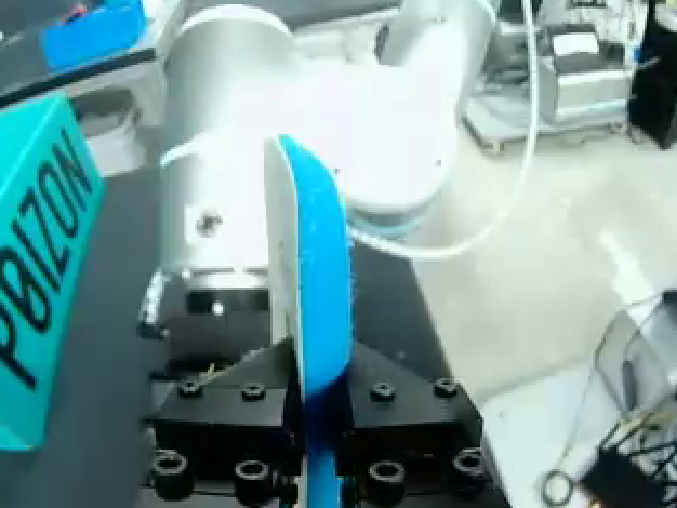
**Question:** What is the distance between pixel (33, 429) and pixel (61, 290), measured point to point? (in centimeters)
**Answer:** 16.5cm

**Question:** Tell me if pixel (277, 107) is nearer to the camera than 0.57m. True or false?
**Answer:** true

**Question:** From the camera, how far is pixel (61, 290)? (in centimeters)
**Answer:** 43.6cm

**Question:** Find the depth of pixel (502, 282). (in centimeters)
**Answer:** 132.3cm

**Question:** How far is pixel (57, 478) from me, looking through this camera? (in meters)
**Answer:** 0.312m

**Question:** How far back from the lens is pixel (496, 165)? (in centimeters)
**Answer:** 169.3cm

